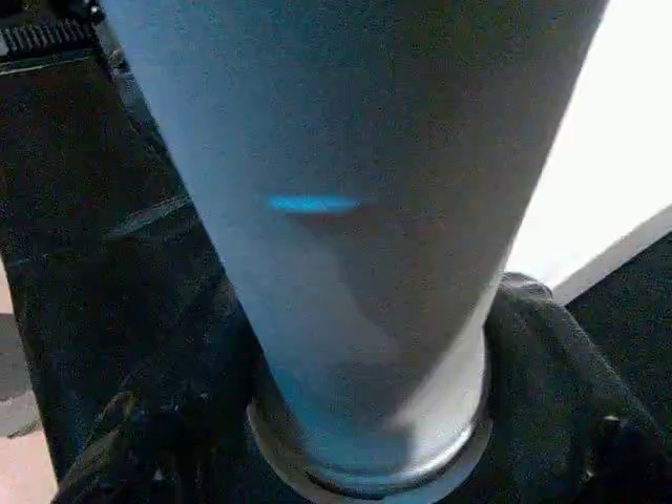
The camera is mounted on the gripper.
Between the spot at pixel (434, 315) and the spot at pixel (108, 365), how much farther out is the latter in inches? A rough figure will do. Return JSON.
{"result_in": 3}
Could you estimate how far the tube at (347, 210) is from the camera in inches? A rough figure will do. Return JSON.
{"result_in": 2}
